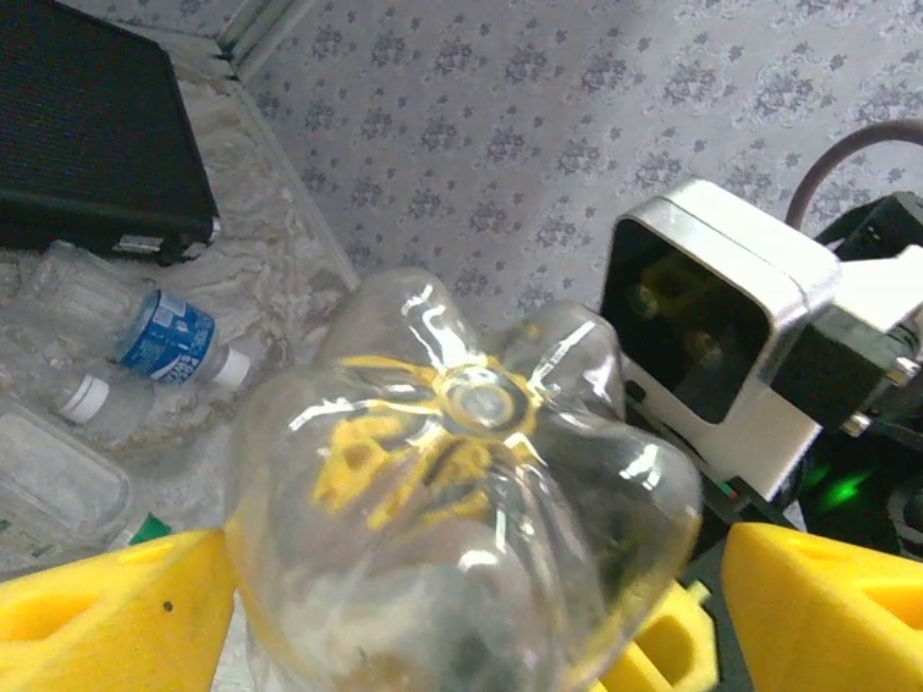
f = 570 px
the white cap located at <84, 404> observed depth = 38 centimeters
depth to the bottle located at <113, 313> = 39 centimeters
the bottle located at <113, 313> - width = 6 centimeters
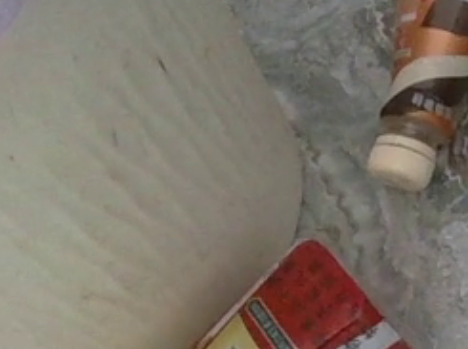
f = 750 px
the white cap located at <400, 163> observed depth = 36 centimeters
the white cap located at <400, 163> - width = 3 centimeters
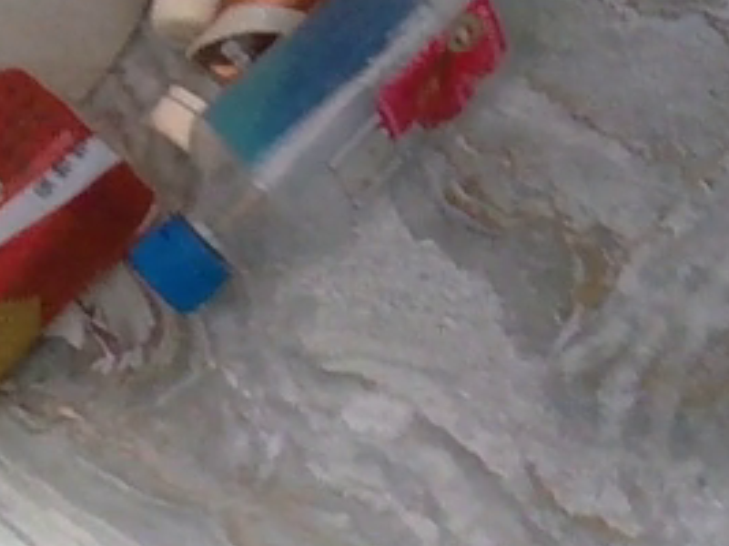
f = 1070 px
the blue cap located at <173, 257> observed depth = 36 centimeters
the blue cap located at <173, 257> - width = 3 centimeters
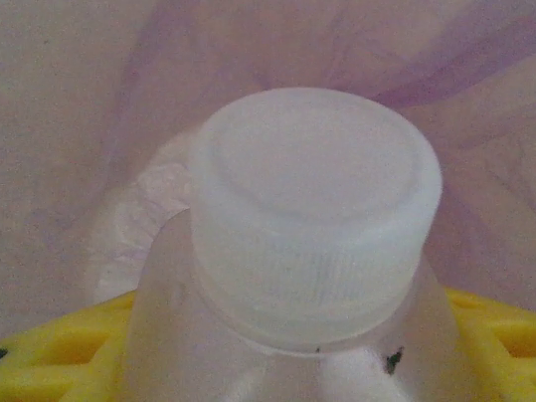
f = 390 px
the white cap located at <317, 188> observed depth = 6 centimeters
